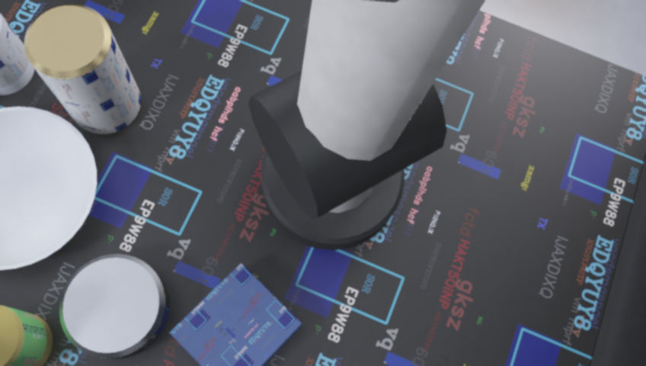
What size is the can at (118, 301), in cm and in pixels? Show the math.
Real size ~ 8.3 cm
Opposite edges: (81, 350), (147, 265)
Size in the image = sqrt((147 - 81)**2 + (350 - 265)**2) = 108 px
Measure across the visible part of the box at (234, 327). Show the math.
Real size ~ 7.4 cm
Opposite edges: (205, 298), (267, 360)
Size in the image = sqrt((267 - 205)**2 + (360 - 298)**2) = 88 px
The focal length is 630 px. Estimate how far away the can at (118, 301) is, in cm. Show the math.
Depth = focal length * real size / size in the image = 630 * 8.3 / 108 = 48.4 cm
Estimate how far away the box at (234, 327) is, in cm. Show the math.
Depth = focal length * real size / size in the image = 630 * 7.4 / 88 = 53.0 cm
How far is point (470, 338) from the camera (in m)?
0.560
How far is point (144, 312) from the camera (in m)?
0.514
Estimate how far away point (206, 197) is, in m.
0.583
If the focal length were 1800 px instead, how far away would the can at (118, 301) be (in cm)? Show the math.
Depth = focal length * real size / size in the image = 1800 * 8.3 / 108 = 138.3 cm
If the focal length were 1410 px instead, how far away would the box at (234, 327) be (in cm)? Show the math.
Depth = focal length * real size / size in the image = 1410 * 7.4 / 88 = 118.6 cm
